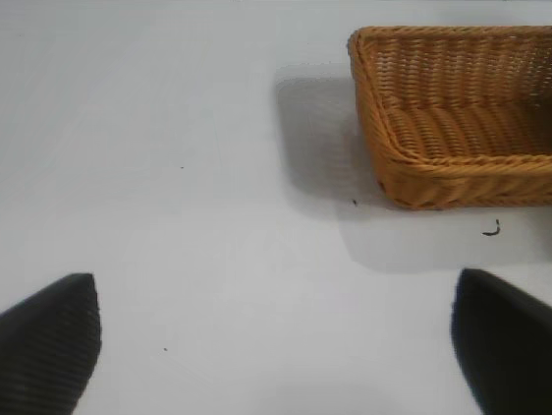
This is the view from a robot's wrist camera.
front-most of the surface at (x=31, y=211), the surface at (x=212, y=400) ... surface at (x=212, y=400)
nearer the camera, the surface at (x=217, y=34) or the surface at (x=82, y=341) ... surface at (x=82, y=341)
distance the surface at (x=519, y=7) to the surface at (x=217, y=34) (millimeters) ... 427
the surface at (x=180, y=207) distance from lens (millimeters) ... 460
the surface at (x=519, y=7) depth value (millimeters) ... 710
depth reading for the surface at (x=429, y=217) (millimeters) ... 470
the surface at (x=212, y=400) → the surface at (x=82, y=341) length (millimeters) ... 266
